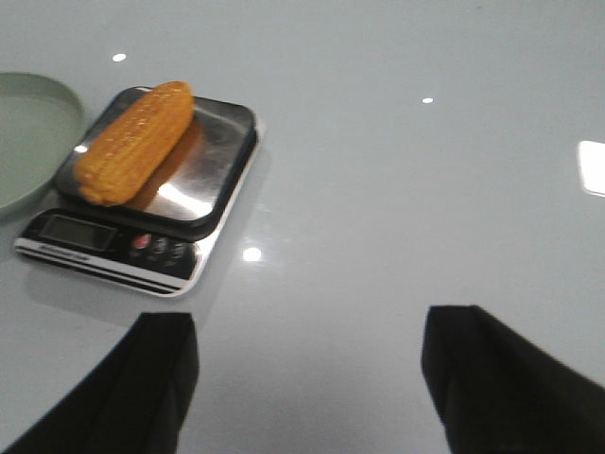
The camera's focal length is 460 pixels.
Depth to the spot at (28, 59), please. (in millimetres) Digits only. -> 544
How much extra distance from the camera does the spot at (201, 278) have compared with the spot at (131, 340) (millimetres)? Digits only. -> 266
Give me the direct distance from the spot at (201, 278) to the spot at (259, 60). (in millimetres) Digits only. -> 296
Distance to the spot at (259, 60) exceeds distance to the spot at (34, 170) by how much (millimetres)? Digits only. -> 123
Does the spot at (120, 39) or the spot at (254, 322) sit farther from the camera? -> spot at (120, 39)
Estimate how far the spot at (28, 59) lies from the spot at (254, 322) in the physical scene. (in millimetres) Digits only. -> 432
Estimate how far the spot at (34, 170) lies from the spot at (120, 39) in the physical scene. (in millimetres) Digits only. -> 230
